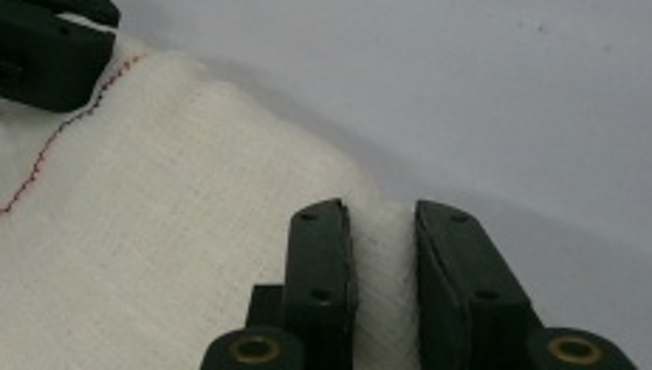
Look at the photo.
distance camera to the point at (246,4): 17.1 centimeters
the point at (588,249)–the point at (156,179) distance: 8.1 centimeters
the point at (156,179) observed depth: 11.5 centimeters
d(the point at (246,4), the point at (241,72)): 2.4 centimeters
